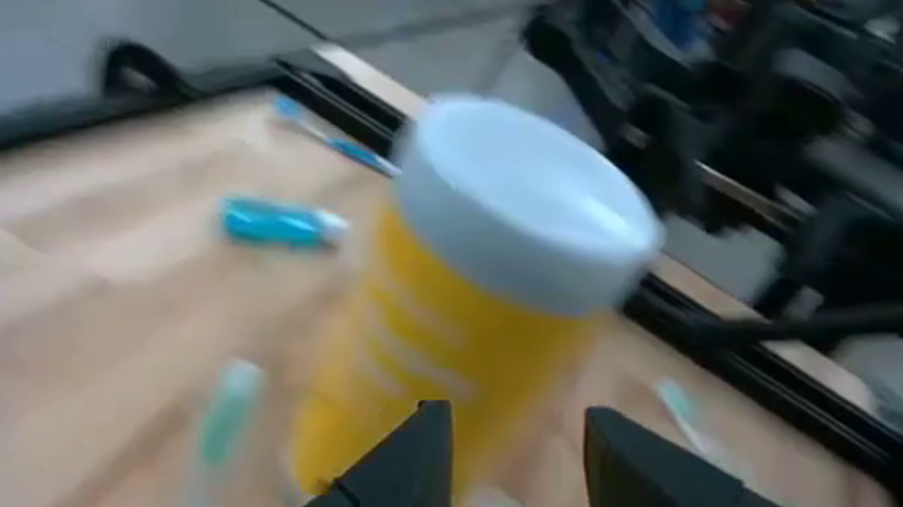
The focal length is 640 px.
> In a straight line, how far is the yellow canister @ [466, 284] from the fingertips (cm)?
12.1 centimeters
